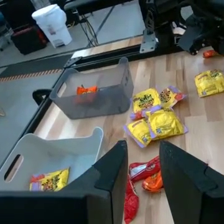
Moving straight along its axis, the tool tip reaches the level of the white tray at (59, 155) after 11.5 in.
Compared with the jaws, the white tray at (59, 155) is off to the left.
